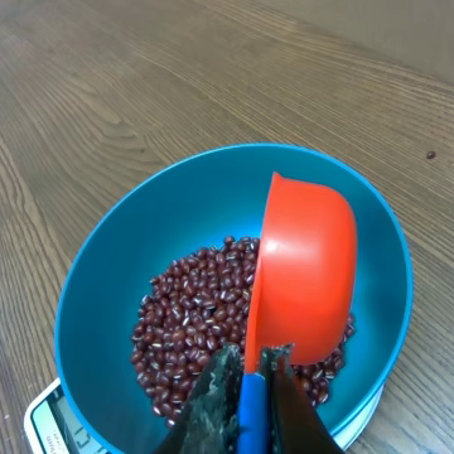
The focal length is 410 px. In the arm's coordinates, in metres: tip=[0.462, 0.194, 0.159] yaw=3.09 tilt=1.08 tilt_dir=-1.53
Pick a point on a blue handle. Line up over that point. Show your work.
Blue handle: at (254, 410)
Spot straight below the gripper: below the picture
Offset right in the picture ≈ 0.003 m
Offset up in the picture ≈ -0.013 m, ignoring height (the point only appears above the landing spot because of the viewpoint)
Picture right, in the arm's axes = (cos(yaw), sin(yaw)) = (cos(3.09), sin(3.09)) = (-0.999, 0.052)
Picture up, in the arm's axes = (-sin(yaw), cos(yaw)) = (-0.052, -0.999)
Move = offset right × picture right + offset up × picture up = 0.003 × (-0.999, 0.052) + (-0.013) × (-0.052, -0.999) = (-0.002, 0.013) m
Target = tip + move = (0.462, 0.194) + (-0.002, 0.013) = (0.460, 0.207) m
Length of the move = √((-0.002)² + 0.013²) = 0.013 m
Lined up before the move (within 0.02 m)? 0.013 < 0.02, so yes
